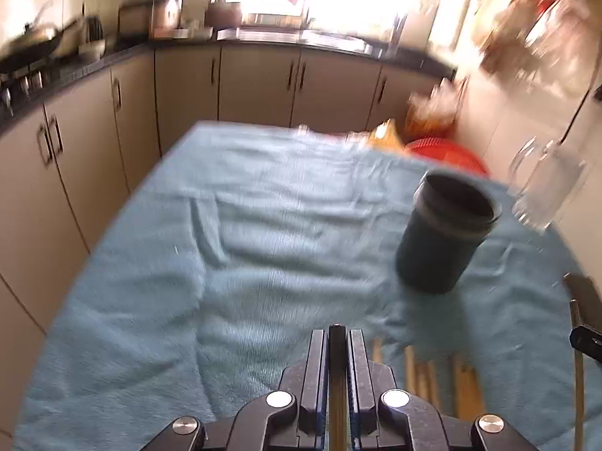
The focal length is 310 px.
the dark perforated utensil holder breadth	7.1 cm
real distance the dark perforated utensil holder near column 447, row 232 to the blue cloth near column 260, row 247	18.3 cm
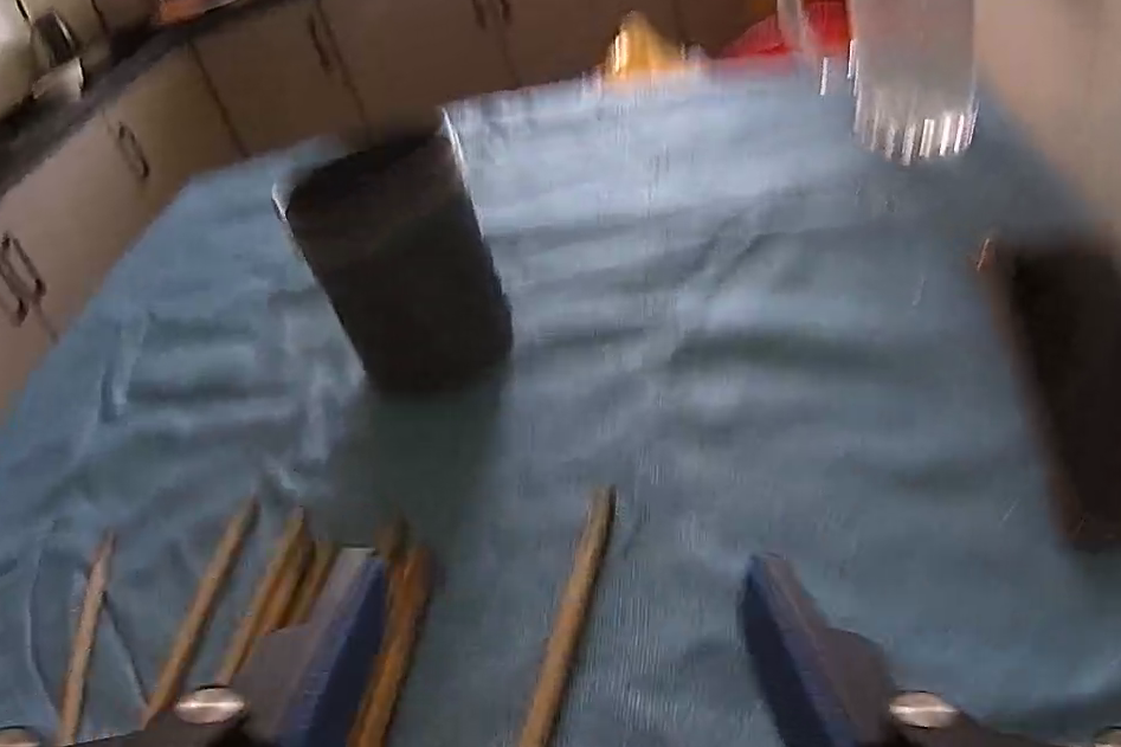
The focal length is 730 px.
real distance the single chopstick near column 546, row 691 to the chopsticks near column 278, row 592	11.8 cm
